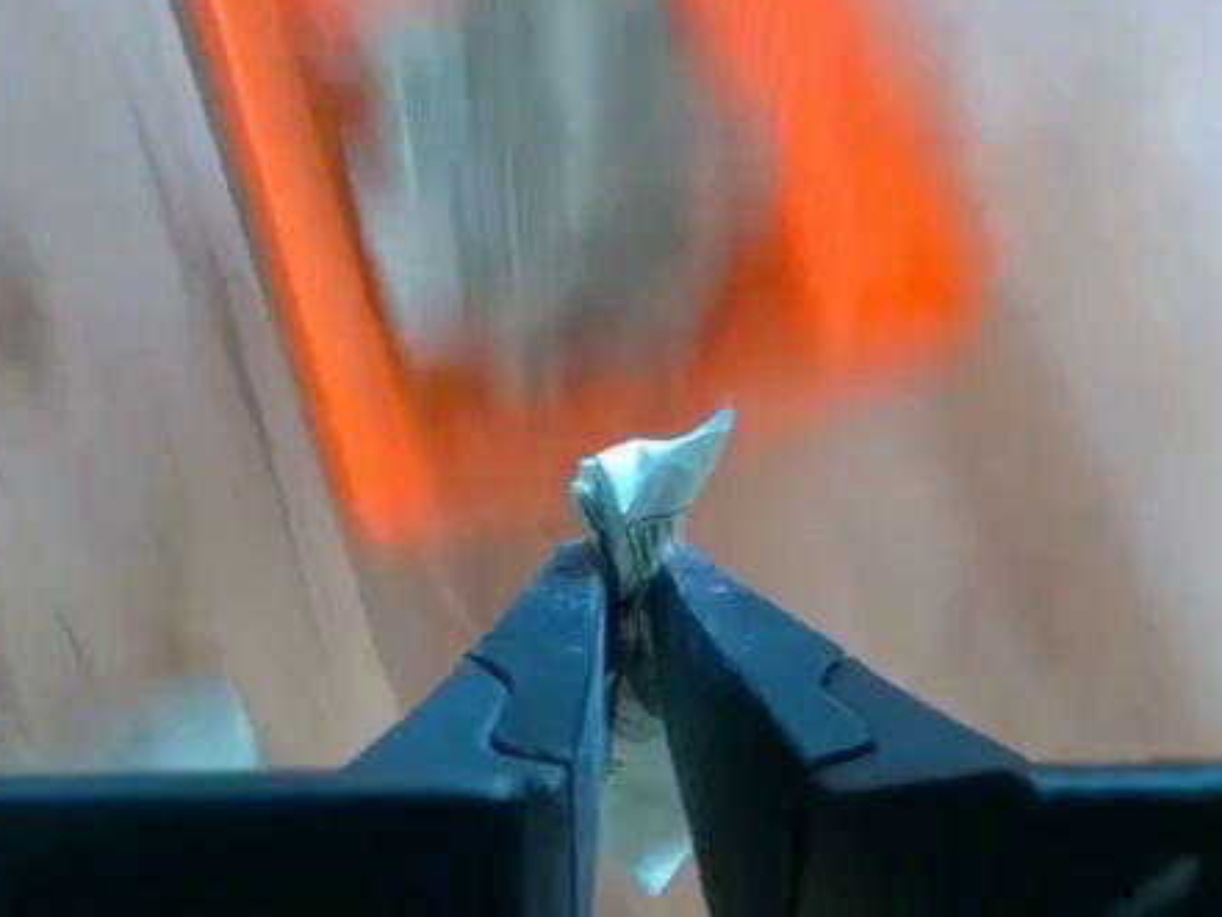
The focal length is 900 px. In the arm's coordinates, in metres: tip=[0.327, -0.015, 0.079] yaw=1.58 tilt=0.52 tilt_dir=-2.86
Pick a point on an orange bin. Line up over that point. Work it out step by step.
Orange bin: pixel (849, 295)
Where the gripper would land: (666, 567)
Error right in the image: about 0.043 m
Error up in the image: about 0.061 m
Image right, in the arm's axes = (cos(yaw), sin(yaw)) = (cos(1.58), sin(1.58)) = (-0.009, 1.000)
Image up, in the arm's axes = (-sin(yaw), cos(yaw)) = (-1.000, -0.009)
Move = error right * image right + error up * image up = 0.043 * (-0.009, 1.000) + 0.061 * (-1.000, -0.009) = (-0.061, 0.042) m
New position = tip + move = (0.327, -0.015) + (-0.061, 0.042) = (0.266, 0.027) m
Distance to move = sqrt((-0.061)^2 + 0.042^2) = 0.074 m
Lined up to begin with (within 0.02 m)? 0.074 >= 0.02, so no
